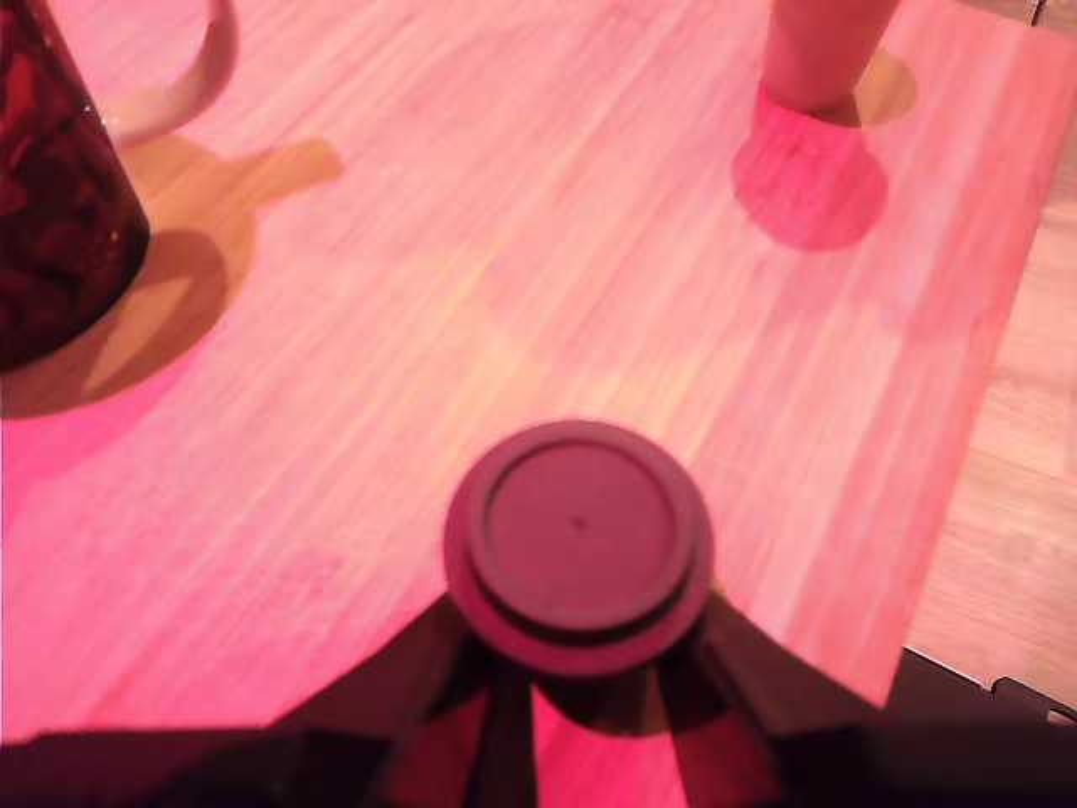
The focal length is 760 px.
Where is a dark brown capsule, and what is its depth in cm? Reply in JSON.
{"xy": [581, 539], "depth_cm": 9.8}
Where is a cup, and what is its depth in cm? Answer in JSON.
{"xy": [51, 187], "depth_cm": 13.8}
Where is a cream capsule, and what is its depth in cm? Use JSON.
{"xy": [820, 51], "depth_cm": 18.2}
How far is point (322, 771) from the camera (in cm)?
5.7
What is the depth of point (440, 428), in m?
0.152
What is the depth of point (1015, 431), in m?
0.998
